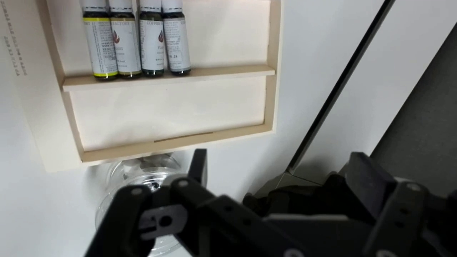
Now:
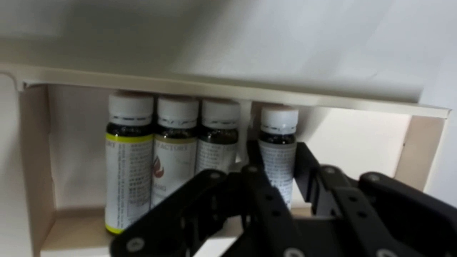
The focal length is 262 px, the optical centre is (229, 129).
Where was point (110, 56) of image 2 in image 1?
out of view
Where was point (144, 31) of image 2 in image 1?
out of view
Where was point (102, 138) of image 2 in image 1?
[86, 28]
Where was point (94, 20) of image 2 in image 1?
out of view
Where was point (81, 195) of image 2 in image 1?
[78, 63]
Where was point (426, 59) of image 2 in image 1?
out of view
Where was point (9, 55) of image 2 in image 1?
out of view
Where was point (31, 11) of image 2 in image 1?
out of view
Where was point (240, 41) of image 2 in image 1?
out of view
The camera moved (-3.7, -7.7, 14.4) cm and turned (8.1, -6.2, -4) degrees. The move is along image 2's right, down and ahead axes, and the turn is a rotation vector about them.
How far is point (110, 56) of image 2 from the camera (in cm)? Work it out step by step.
Match in image 1: out of view, so can't triangulate
Depth ≈ 13.7 cm
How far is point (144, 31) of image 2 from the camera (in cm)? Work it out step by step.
Match in image 1: out of view, so can't triangulate
Depth ≈ 13.8 cm
